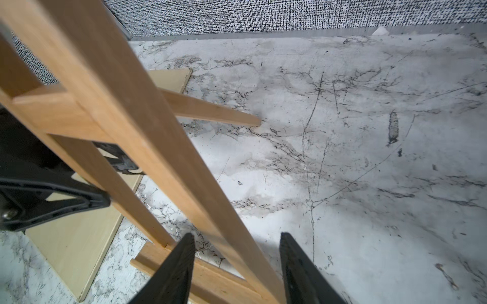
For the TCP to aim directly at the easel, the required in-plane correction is 3.6 centimeters to the left and 7.6 centimeters up.
